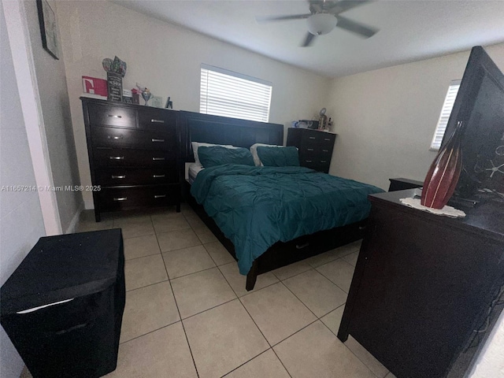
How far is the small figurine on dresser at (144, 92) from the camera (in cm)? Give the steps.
Edges: (136, 82), (148, 105)
Real size ≈ 32.0 cm
Size in the image = sqrt((148 - 136)^2 + (105 - 82)^2) = 26 px
Focal length ≈ 190 px
Distance from the camera = focal length * real size / size in the image = 190 * 32.0 / 26 = 233.8 cm
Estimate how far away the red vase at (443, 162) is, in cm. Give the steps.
Edges: (462, 121), (429, 208)
Real size ≈ 37.5 cm
Size in the image = sqrt((462 - 429)^2 + (208 - 121)^2) = 93 px
Distance from the camera = focal length * real size / size in the image = 190 * 37.5 / 93 = 76.6 cm
